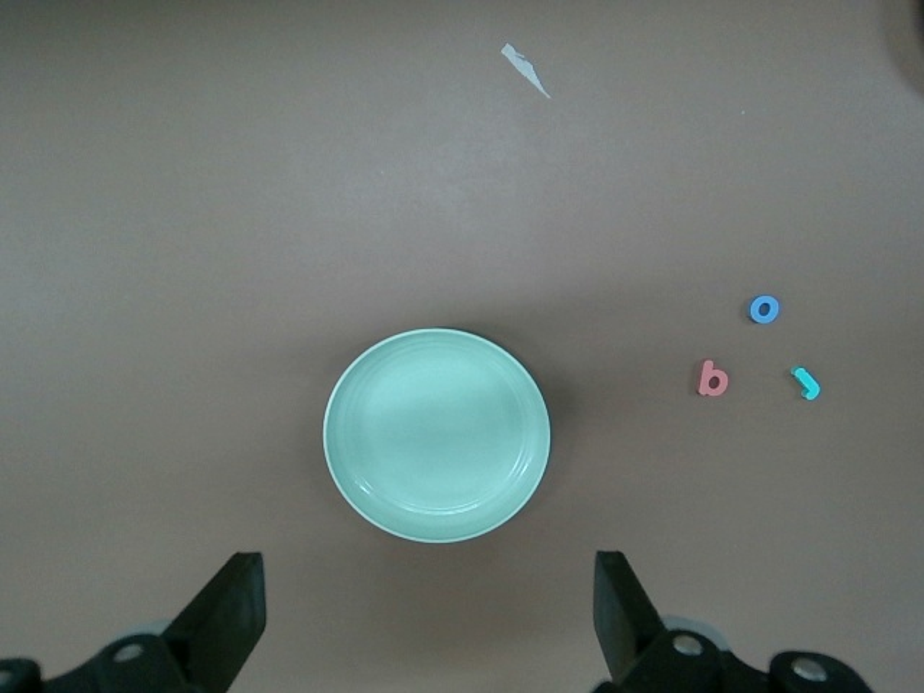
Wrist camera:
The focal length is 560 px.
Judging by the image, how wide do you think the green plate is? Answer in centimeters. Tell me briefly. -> In reality, the green plate is 19.7 cm wide.
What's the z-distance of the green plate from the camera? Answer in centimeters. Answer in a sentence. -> By my estimate, the green plate is 50.6 cm from the camera.
